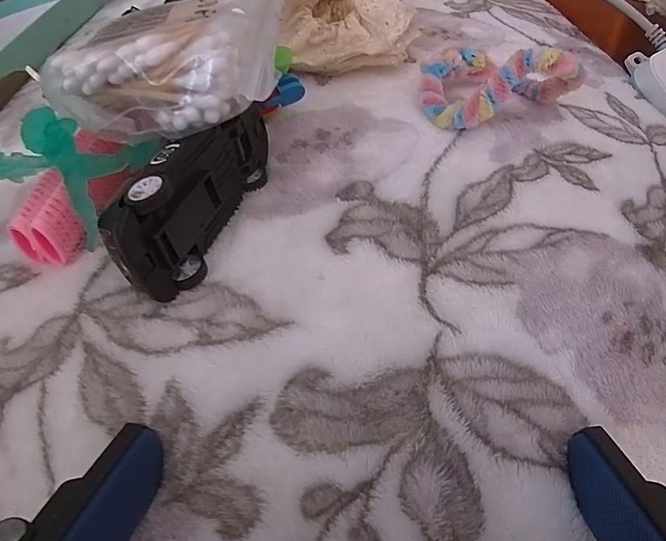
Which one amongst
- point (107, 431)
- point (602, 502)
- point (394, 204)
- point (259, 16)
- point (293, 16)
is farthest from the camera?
point (293, 16)

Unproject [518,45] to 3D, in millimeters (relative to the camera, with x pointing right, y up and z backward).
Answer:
(102, 126, -234)

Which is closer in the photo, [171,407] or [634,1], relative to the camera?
[171,407]

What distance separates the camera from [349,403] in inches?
4.38

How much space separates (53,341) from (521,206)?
0.154 m

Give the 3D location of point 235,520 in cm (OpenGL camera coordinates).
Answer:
(-2.2, -5.5, -9.4)

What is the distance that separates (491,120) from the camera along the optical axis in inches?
7.27

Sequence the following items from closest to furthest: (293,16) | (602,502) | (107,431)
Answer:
1. (602,502)
2. (107,431)
3. (293,16)

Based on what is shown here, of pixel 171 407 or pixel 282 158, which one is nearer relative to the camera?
pixel 171 407

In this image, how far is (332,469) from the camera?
10.1cm

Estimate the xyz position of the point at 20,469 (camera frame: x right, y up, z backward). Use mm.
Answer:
(-84, -51, -101)

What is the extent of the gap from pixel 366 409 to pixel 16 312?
0.116 metres

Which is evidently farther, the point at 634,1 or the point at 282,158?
the point at 634,1

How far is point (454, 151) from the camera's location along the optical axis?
171 millimetres

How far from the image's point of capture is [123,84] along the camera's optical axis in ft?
0.407

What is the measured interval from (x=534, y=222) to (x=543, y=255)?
1.4 centimetres

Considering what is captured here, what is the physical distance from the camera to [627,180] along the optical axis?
6.32 inches

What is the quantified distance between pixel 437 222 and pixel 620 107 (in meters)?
0.136

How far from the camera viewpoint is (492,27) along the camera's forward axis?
25.0 centimetres

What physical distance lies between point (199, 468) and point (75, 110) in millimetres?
111

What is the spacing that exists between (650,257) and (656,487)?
0.302 ft

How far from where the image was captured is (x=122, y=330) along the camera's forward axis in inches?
5.02

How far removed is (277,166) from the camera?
169 millimetres
